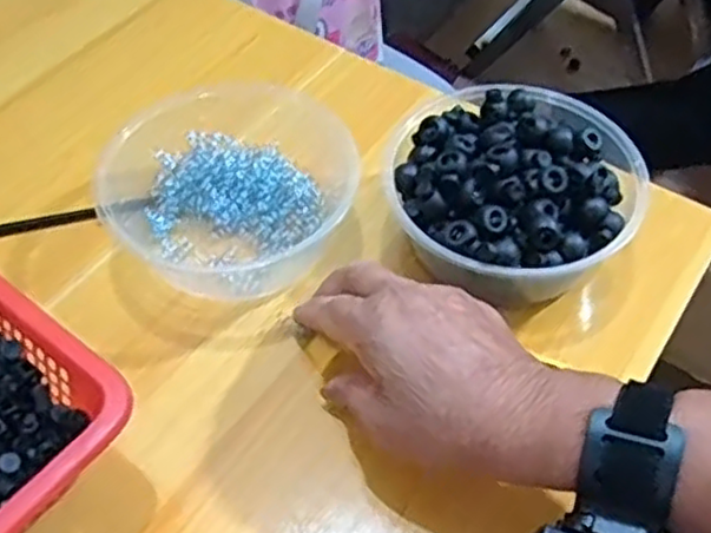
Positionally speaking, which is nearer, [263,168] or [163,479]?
[163,479]

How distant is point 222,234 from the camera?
48.5 cm

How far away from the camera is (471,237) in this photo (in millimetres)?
407

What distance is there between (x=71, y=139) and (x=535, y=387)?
1.191 feet

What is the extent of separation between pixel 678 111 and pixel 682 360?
0.292 meters

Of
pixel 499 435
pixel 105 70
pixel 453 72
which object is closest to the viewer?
pixel 499 435

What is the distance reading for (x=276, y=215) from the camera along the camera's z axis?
1.590ft

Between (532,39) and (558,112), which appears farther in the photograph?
(532,39)

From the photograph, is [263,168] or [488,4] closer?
[263,168]

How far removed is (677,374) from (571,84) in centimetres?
62.9

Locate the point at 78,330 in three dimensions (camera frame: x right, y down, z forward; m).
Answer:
(-0.154, 0.036, 0.447)

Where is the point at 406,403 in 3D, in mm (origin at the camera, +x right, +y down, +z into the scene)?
(22, 59, 341)

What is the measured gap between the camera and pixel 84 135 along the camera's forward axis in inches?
21.31

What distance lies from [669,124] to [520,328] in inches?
23.73

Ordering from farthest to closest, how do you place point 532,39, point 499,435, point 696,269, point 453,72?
point 532,39
point 453,72
point 696,269
point 499,435

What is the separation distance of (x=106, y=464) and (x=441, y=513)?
16.5cm

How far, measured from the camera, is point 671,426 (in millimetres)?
308

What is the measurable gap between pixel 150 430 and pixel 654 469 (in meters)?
0.243

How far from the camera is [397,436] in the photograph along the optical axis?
351mm

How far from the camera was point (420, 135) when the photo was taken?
18.20 inches

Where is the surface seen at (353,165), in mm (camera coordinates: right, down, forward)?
(-1, -57, 451)

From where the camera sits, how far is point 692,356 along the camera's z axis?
0.856 meters

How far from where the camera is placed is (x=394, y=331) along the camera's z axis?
1.139 feet
